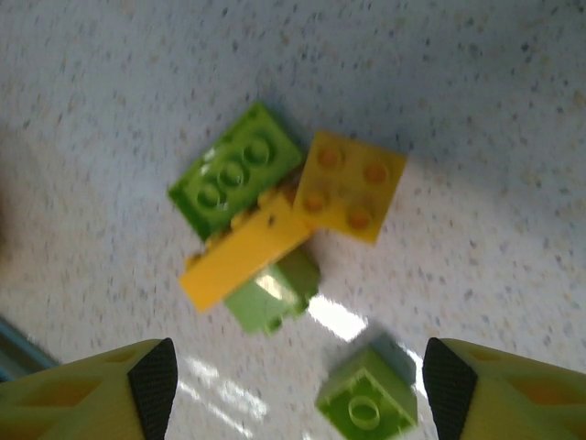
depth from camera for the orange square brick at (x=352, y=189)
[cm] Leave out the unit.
11.9
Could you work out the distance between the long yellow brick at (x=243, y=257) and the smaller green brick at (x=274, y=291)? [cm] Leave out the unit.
1.9
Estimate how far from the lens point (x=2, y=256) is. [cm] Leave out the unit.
23.5
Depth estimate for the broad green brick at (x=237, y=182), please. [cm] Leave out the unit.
16.3
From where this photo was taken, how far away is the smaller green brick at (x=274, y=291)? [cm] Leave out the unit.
14.4
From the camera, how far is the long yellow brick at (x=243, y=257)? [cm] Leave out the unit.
14.5
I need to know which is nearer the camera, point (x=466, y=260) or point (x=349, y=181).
point (x=349, y=181)
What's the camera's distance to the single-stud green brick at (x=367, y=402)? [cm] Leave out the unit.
15.4
